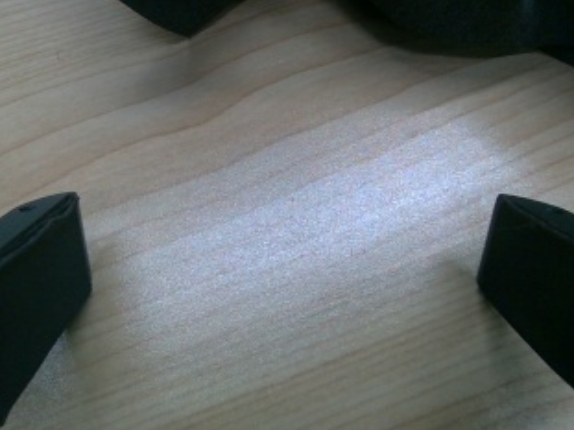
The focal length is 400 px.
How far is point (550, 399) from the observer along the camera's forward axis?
0.302ft

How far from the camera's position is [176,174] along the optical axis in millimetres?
106

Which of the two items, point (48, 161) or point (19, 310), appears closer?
point (19, 310)

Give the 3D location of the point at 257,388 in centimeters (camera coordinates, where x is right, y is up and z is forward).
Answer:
(-0.7, -3.8, 8.8)

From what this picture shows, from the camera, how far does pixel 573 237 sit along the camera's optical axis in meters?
0.069

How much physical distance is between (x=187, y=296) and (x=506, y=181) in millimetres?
90

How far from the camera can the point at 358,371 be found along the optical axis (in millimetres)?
91

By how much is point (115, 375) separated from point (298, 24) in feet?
0.376

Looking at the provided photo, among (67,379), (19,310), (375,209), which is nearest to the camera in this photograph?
(19,310)

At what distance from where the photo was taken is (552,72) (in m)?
0.129

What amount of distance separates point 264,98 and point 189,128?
2.4 cm

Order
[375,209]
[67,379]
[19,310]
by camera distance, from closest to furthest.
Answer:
[19,310] < [67,379] < [375,209]

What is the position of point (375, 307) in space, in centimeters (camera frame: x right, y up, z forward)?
(2.1, -2.2, 9.7)

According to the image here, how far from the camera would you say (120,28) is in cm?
12.4

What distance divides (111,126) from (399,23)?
0.305 ft

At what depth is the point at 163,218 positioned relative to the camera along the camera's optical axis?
101mm

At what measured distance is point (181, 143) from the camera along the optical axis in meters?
0.110

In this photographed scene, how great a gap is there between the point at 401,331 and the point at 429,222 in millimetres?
29

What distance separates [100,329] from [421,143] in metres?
0.097

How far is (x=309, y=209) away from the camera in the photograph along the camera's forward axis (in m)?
0.105

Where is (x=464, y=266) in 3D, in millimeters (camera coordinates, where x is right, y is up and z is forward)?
(44, -13, 103)

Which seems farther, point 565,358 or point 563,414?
point 563,414

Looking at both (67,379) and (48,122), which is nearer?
(67,379)
